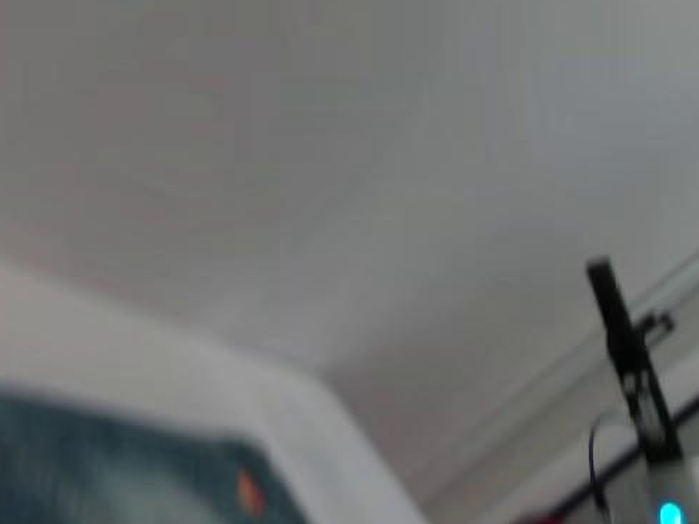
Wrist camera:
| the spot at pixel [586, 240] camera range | 98.0 cm. |
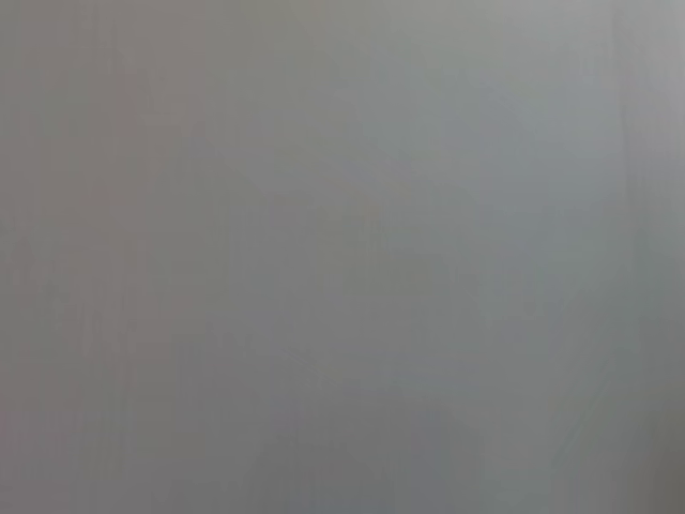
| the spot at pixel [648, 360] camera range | 73.4 cm. |
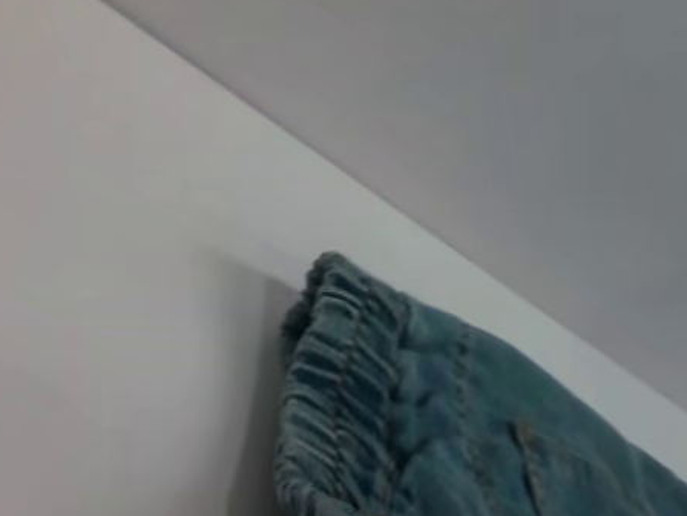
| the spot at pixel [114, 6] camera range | 39.9 cm. |
